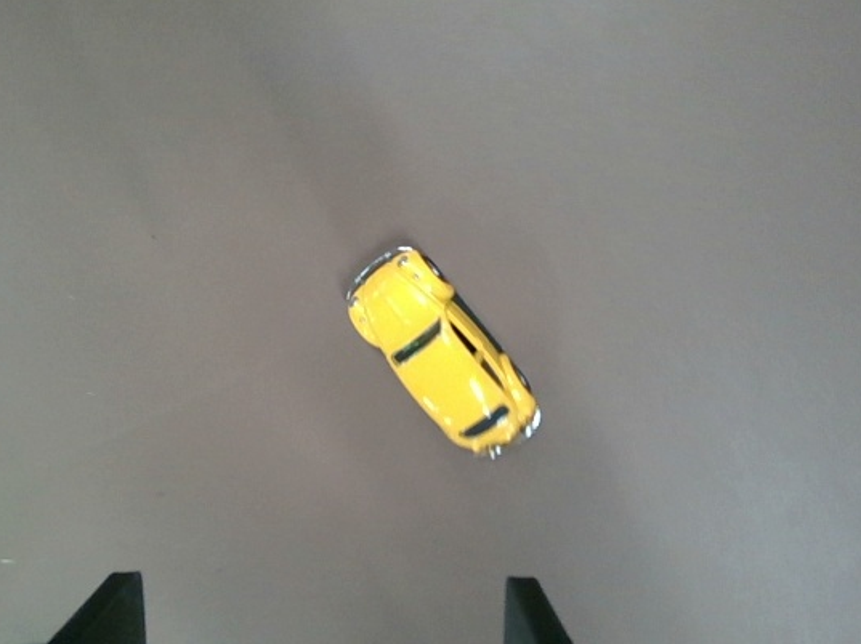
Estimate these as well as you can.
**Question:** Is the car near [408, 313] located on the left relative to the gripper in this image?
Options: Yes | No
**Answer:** No

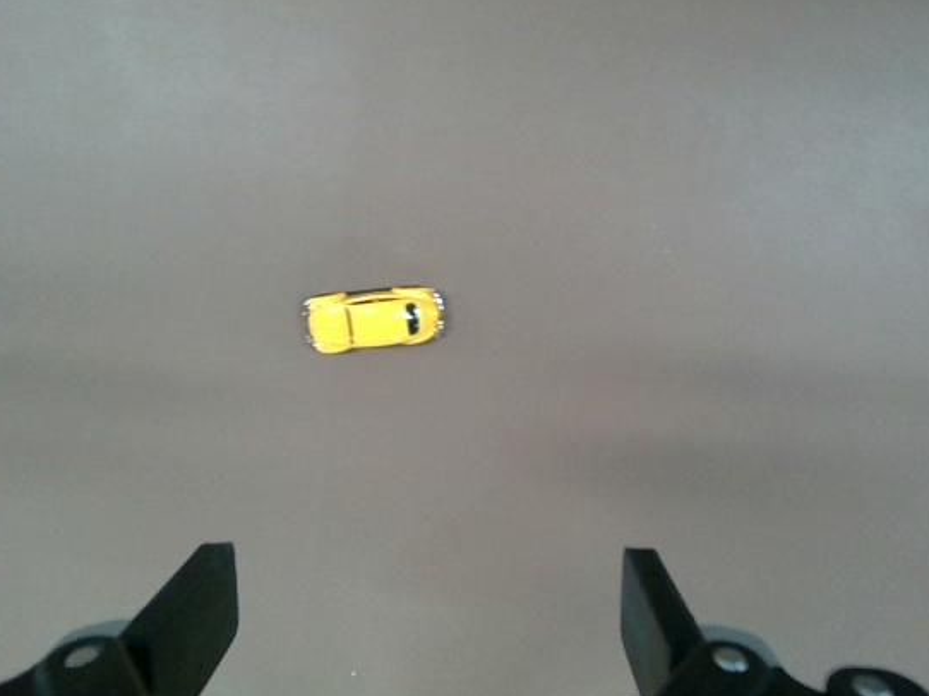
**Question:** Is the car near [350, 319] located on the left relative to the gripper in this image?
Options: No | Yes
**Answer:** Yes

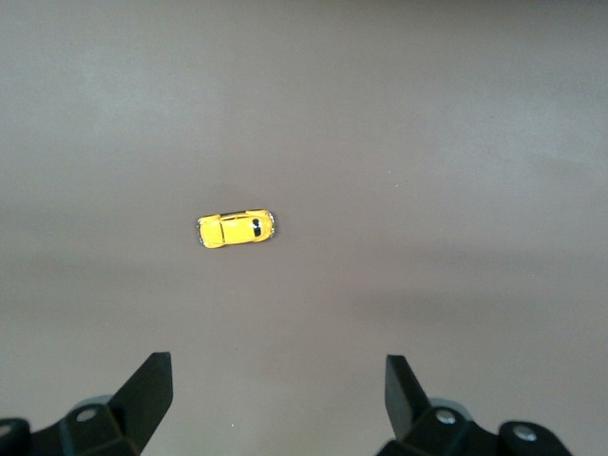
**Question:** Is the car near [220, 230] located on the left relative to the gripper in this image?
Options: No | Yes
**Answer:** Yes

